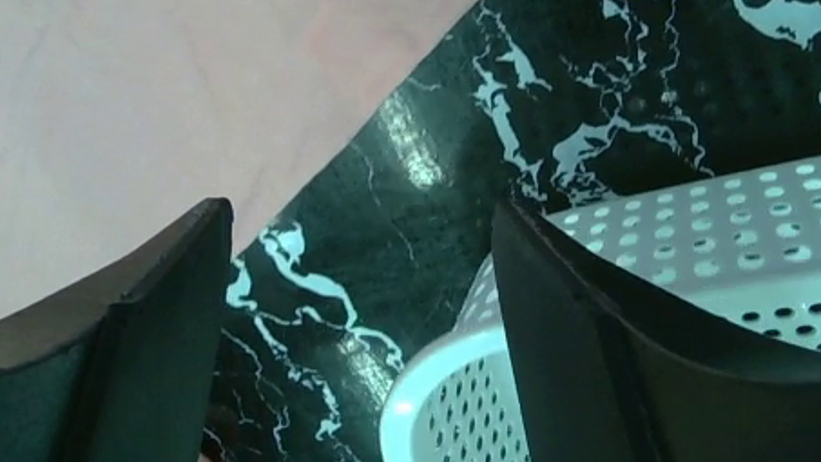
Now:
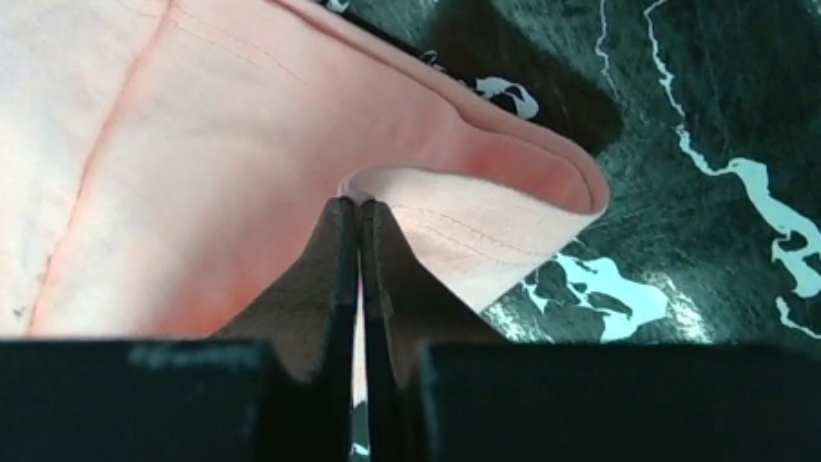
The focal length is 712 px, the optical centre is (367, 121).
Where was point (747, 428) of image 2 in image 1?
on the gripper
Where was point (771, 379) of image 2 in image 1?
on the gripper
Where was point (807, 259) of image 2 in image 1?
out of view
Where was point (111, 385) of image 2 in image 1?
on the gripper
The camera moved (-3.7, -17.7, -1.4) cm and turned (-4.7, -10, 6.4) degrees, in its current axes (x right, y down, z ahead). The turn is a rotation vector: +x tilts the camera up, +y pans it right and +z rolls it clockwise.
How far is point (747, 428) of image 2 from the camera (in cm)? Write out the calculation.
Match in image 1: it moves with the camera, so can't triangulate
Depth ≈ 3.2 cm
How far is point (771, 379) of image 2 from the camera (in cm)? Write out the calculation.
Match in image 1: it moves with the camera, so can't triangulate
Depth ≈ 3.3 cm
